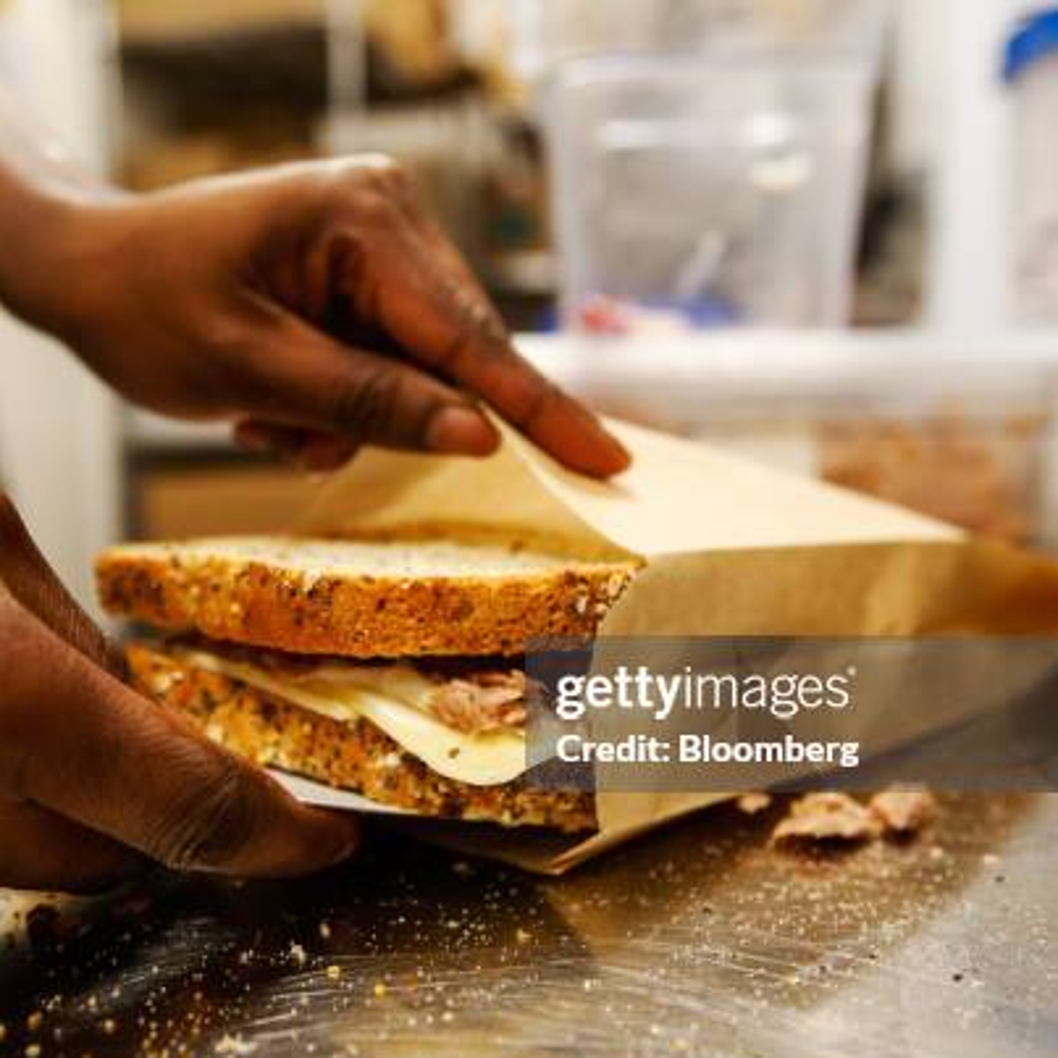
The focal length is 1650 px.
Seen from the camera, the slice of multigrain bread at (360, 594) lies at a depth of 34.6 centimetres.
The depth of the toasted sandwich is 35.8 centimetres.
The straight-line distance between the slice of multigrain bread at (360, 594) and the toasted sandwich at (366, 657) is 1.8 centimetres.
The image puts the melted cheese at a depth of 34.4 centimetres.
